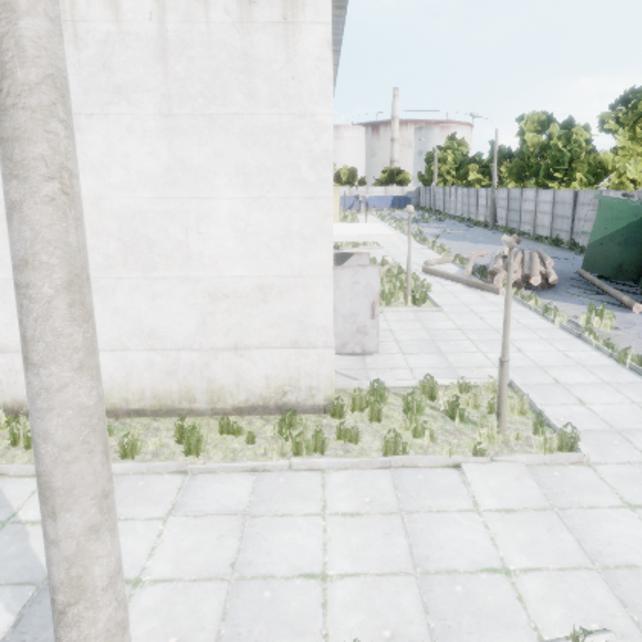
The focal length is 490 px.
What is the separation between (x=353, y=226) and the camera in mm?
12809

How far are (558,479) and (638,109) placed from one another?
2832 cm

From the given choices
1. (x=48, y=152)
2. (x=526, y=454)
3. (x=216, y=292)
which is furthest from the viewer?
(x=216, y=292)

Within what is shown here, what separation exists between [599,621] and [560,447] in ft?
10.2

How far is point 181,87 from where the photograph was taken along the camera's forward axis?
7668mm

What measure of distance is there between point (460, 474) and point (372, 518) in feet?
5.45

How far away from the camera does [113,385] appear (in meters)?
9.08

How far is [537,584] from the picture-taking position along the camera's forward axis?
5.39 meters

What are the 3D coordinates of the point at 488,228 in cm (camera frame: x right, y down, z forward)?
(1545, -864, 4385)

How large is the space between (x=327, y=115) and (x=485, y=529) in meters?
6.43

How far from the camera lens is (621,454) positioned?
7.71 meters

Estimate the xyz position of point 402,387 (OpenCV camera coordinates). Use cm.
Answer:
(172, 134, 1030)

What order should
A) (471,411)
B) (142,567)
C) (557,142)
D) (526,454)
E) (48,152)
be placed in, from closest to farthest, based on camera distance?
1. (48,152)
2. (142,567)
3. (526,454)
4. (471,411)
5. (557,142)

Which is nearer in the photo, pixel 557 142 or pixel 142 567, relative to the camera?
pixel 142 567

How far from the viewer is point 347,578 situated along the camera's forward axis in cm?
555

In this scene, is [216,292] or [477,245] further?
[477,245]

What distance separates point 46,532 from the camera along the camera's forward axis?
329cm

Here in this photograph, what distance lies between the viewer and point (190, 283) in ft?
28.1

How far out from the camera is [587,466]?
24.3 ft

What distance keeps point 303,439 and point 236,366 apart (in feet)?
6.18

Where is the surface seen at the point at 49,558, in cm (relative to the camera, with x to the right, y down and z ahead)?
(-172, 149, 333)

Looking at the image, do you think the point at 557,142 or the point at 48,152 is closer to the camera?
the point at 48,152

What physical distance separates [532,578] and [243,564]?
3152 mm
